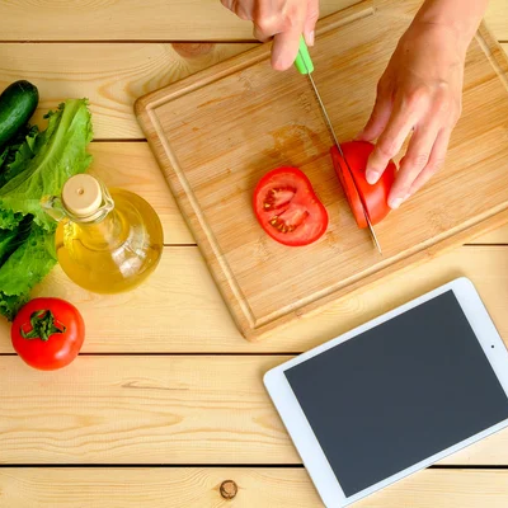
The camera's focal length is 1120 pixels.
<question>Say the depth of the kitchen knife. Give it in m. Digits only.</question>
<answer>0.974</answer>
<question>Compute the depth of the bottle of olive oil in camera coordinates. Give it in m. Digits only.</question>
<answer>0.936</answer>
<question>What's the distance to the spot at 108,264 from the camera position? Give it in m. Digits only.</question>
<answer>0.976</answer>
